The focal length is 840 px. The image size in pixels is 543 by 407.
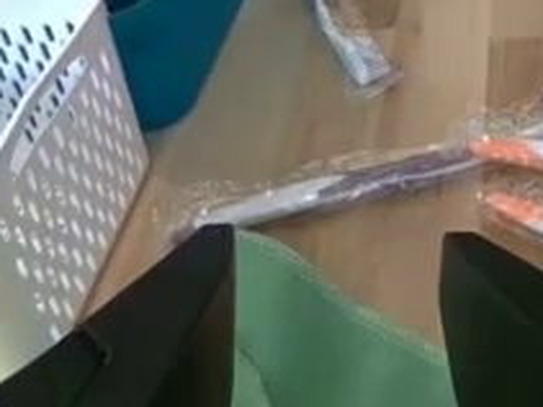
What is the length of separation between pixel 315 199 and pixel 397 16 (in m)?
0.14

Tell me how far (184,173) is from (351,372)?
13.3cm

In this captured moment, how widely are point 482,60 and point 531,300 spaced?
0.30 m

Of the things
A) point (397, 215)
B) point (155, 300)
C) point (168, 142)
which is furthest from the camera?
point (168, 142)

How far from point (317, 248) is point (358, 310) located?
0.04 meters

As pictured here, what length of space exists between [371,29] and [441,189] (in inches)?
4.81

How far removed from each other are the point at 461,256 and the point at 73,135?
222 millimetres

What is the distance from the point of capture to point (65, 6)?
333 mm

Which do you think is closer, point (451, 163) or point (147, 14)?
point (451, 163)

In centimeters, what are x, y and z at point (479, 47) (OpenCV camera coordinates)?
(9.4, -7.1, 37.4)

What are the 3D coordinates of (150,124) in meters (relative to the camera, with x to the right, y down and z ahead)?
(-0.056, -0.037, 0.387)

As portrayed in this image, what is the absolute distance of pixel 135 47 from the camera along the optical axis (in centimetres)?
35.5

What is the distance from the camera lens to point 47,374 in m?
0.07

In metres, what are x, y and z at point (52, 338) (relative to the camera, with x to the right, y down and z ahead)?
(-0.077, 0.047, 0.296)

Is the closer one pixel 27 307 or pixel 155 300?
pixel 155 300

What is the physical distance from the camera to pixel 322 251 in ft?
1.01

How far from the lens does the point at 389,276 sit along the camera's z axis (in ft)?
0.96

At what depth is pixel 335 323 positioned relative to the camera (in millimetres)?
280

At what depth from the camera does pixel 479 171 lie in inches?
12.50

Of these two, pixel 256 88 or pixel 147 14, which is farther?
pixel 256 88

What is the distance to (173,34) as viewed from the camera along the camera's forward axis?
370 millimetres

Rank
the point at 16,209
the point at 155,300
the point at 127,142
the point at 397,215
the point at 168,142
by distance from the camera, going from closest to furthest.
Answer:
the point at 155,300, the point at 16,209, the point at 397,215, the point at 127,142, the point at 168,142

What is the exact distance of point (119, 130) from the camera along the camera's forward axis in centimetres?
33.8
